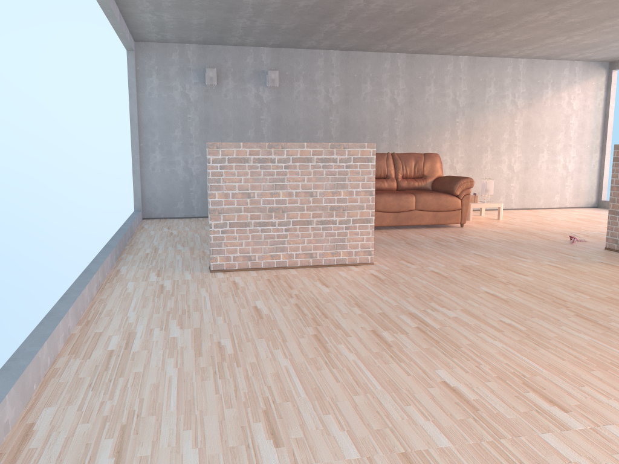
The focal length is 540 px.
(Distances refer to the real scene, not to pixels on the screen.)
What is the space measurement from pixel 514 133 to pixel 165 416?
823cm

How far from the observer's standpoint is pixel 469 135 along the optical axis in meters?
8.69

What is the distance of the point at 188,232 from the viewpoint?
21.4 feet

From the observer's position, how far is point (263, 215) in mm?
4435

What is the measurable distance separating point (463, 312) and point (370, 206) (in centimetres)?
154

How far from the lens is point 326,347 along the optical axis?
2.74m

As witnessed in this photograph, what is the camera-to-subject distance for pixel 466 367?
2.50 meters

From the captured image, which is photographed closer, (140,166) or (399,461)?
(399,461)

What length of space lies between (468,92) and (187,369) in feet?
24.4

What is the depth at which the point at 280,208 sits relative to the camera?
4.46 m

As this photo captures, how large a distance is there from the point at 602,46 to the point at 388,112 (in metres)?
3.14

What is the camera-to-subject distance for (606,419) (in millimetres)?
2011

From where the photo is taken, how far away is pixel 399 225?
22.2ft

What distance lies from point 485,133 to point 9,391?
8175mm

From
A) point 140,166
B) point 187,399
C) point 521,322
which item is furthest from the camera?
point 140,166

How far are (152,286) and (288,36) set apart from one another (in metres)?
4.36

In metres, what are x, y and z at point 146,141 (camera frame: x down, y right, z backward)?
(-1.28, -2.31, -7.61)

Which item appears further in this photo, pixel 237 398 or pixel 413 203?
pixel 413 203

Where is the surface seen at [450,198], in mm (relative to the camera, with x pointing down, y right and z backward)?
(-429, 1799, -6860)

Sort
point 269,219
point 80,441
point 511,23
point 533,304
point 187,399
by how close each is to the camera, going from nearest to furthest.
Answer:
1. point 80,441
2. point 187,399
3. point 533,304
4. point 269,219
5. point 511,23

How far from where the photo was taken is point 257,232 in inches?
175

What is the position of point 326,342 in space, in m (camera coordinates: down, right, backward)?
(0.58, 0.09, -2.81)

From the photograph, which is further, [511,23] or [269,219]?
[511,23]
